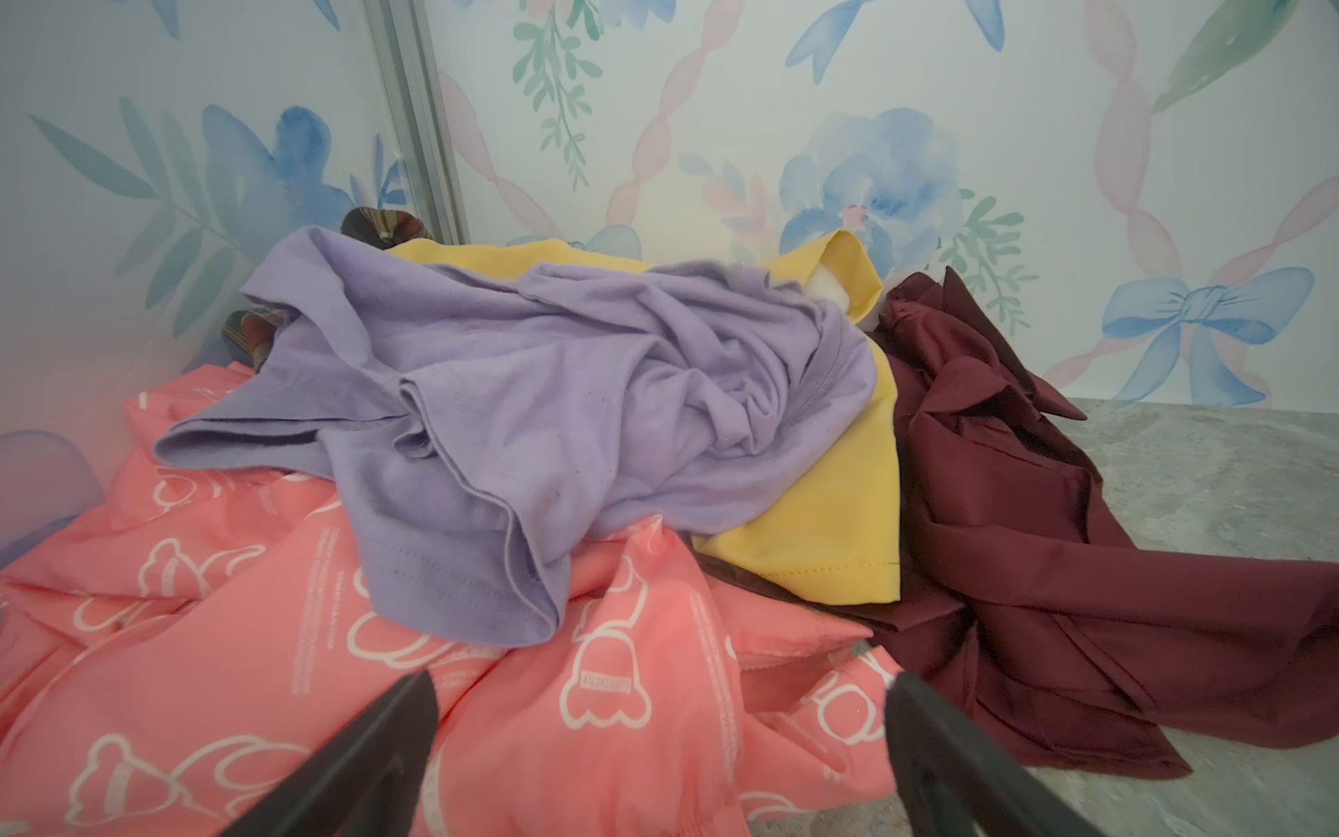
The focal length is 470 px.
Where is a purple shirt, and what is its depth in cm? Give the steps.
Pixel: (578, 406)
Endpoints: (190, 418), (806, 471)
Span in the image = √((806 - 190)² + (471 - 418)²) = 618 px
True span ≈ 27.0 cm
Distance from the camera = focal length · true span / span in the image = 470 · 27.0 / 618 = 20.5 cm
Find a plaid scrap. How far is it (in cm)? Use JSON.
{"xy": [377, 220], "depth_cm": 31.7}
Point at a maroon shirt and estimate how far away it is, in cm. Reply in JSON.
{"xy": [1052, 543], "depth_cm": 19.9}
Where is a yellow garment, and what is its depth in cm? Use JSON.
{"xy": [819, 537], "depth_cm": 22.0}
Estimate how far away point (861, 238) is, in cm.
42.6
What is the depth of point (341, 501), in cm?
16.6
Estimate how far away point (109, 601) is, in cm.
19.5
